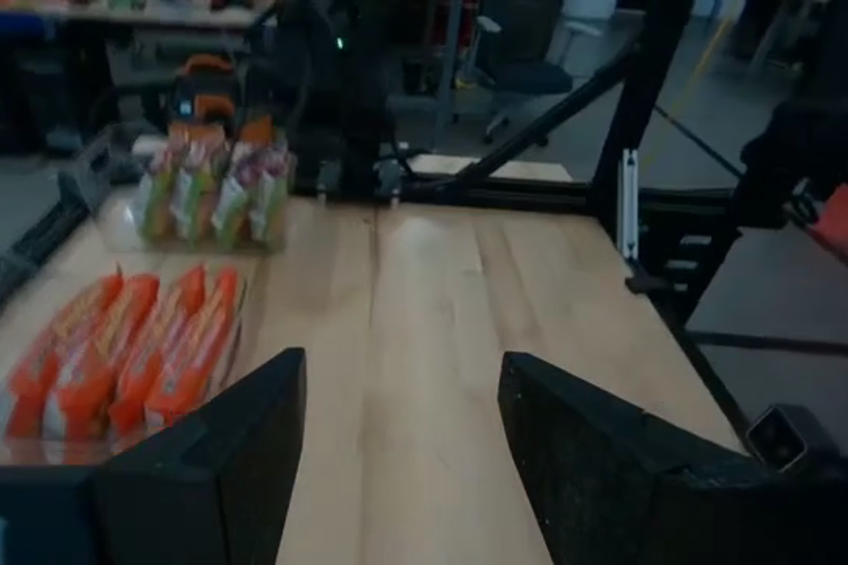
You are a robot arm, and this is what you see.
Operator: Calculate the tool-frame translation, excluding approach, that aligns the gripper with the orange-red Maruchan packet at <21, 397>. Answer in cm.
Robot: left: 23.0 centimetres / down: 12.1 centimetres
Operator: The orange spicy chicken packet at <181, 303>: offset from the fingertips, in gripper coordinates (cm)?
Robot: left: 15.2 centimetres / down: 9.0 centimetres / forward: 26.6 centimetres
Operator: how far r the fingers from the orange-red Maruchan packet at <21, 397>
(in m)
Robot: 0.316 metres
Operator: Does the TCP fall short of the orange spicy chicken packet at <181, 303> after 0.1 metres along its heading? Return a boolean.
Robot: true
